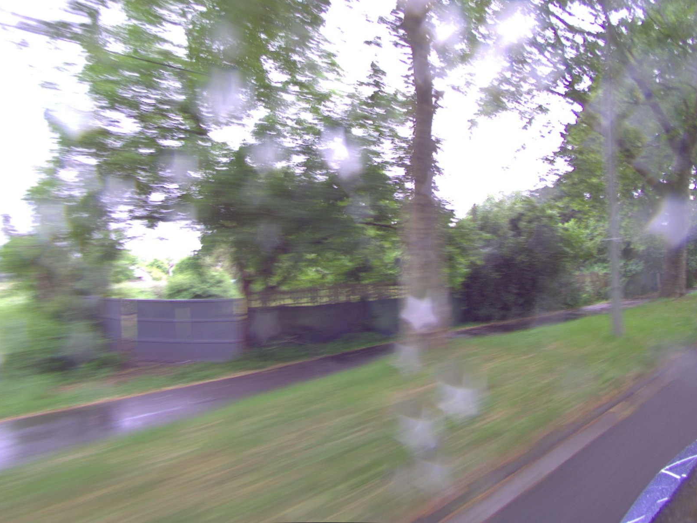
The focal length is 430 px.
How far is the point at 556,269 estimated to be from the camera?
21036 mm

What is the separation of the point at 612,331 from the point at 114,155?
11.3 meters

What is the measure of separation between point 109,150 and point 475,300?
1506cm

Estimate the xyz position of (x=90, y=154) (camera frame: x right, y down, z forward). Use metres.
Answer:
(-6.78, -2.70, 11.04)

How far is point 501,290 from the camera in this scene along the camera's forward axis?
755 inches

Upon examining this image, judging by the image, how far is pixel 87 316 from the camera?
14.3 metres

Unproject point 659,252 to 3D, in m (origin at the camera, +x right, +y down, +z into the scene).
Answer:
(24.62, -0.72, 35.51)

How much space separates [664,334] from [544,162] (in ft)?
29.0

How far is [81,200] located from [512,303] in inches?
664

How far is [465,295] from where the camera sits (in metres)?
18.8

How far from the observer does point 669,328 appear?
8275mm

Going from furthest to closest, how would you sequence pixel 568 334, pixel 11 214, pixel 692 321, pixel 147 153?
pixel 11 214 > pixel 147 153 > pixel 692 321 > pixel 568 334

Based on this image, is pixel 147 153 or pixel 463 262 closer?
pixel 147 153

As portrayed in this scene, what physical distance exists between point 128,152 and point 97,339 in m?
5.42

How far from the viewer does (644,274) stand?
32.7 meters

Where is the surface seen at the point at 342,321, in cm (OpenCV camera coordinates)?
(-21, 193, 1437)

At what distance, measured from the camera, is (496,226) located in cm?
1889

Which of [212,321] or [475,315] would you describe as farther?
[475,315]

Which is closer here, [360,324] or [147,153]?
[147,153]

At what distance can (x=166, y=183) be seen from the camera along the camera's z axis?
15.0 m

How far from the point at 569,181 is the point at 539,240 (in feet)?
8.14

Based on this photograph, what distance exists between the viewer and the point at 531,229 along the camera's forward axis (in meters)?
17.5

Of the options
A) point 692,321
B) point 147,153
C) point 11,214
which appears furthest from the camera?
point 11,214
